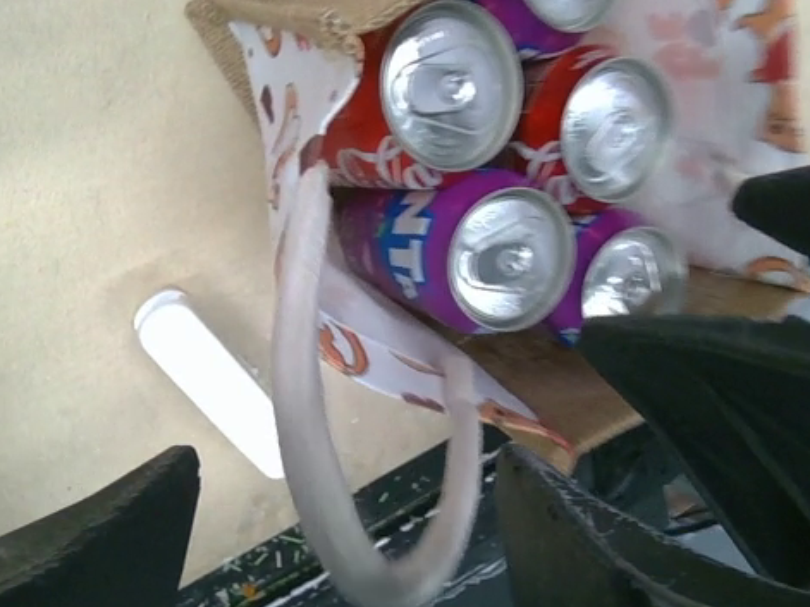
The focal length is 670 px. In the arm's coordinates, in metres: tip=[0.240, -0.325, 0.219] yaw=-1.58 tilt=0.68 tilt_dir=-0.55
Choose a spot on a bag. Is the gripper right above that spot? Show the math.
Bag: pixel (705, 4)
Where the gripper would land: (202, 299)
Offset right in the picture ≈ 0.167 m
Offset up in the picture ≈ 0.124 m
Picture right, in the arm's axes = (cos(yaw), sin(yaw)) = (cos(-1.58), sin(-1.58)) = (-0.009, -1.000)
Picture up, in the arm's axes = (-sin(yaw), cos(yaw)) = (1.000, -0.009)
Move = offset right × picture right + offset up × picture up = 0.167 × (-0.009, -1.000) + 0.124 × (1.000, -0.009) = (0.122, -0.168) m
Target = tip + move = (0.240, -0.325) + (0.122, -0.168) = (0.362, -0.493) m
Length of the move = √(0.122² + (-0.168)²) = 0.208 m
Lined up (within 0.02 m)? 0.208 ≥ 0.02, so no
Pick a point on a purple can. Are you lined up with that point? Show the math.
Purple can: pixel (475, 253)
Where the gripper would land: (202, 299)
Offset right in the picture ≈ 0.080 m
Offset up in the picture ≈ 0.034 m
Picture right, in the arm's axes = (cos(yaw), sin(yaw)) = (cos(-1.58), sin(-1.58)) = (-0.009, -1.000)
Picture up, in the arm's axes = (-sin(yaw), cos(yaw)) = (1.000, -0.009)
Move = offset right × picture right + offset up × picture up = 0.080 × (-0.009, -1.000) + 0.034 × (1.000, -0.009) = (0.033, -0.080) m
Target = tip + move = (0.240, -0.325) + (0.033, -0.080) = (0.273, -0.405) m
Length of the move = √(0.033² + (-0.080)²) = 0.087 m
Lined up (within 0.02 m)? 0.087 ≥ 0.02, so no
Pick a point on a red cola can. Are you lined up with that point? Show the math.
Red cola can: pixel (430, 112)
Where the gripper would land: (202, 299)
Offset right in the picture ≈ 0.056 m
Offset up in the picture ≈ 0.081 m
Picture right, in the arm's axes = (cos(yaw), sin(yaw)) = (cos(-1.58), sin(-1.58)) = (-0.009, -1.000)
Picture up, in the arm's axes = (-sin(yaw), cos(yaw)) = (1.000, -0.009)
Move = offset right × picture right + offset up × picture up = 0.056 × (-0.009, -1.000) + 0.081 × (1.000, -0.009) = (0.080, -0.057) m
Target = tip + move = (0.240, -0.325) + (0.080, -0.057) = (0.320, -0.382) m
Length of the move = √(0.080² + (-0.057)²) = 0.098 m
Lined up (within 0.02 m)? 0.098 ≥ 0.02, so no
